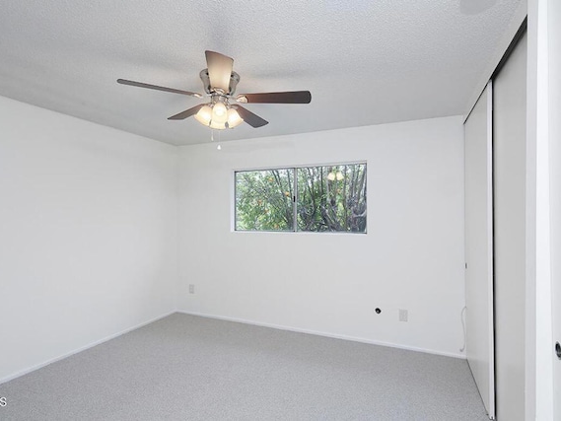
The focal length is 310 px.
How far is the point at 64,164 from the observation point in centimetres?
294

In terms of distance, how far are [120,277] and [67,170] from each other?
131 centimetres

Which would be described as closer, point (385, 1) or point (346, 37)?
point (385, 1)

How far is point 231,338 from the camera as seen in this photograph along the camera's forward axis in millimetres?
3376

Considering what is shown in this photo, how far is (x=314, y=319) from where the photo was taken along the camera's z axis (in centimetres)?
353

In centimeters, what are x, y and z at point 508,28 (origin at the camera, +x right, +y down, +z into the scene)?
(115, -92, 155)

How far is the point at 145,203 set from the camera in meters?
3.84

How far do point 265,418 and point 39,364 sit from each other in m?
2.15

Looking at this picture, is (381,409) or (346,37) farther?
(381,409)

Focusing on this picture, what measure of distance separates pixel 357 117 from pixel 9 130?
3066 millimetres

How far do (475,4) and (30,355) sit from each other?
397cm

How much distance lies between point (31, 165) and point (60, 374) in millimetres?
1825

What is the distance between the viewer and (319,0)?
4.46 feet

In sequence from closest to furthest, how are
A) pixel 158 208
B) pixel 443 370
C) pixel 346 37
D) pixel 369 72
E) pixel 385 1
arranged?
pixel 385 1, pixel 346 37, pixel 369 72, pixel 443 370, pixel 158 208

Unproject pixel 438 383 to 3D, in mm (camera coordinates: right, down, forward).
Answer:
(1280, 1400, 2489)

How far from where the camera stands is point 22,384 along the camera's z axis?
2.44 m

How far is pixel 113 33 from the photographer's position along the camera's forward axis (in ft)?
5.27

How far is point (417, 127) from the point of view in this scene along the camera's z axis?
3103 mm

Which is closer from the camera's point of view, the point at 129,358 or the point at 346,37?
the point at 346,37

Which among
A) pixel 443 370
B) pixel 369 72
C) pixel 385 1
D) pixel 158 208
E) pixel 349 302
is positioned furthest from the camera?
pixel 158 208

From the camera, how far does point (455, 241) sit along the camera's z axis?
297 cm

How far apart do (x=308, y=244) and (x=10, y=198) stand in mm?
2822

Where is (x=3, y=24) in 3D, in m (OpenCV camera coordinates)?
(-1.40, -0.94, 1.54)
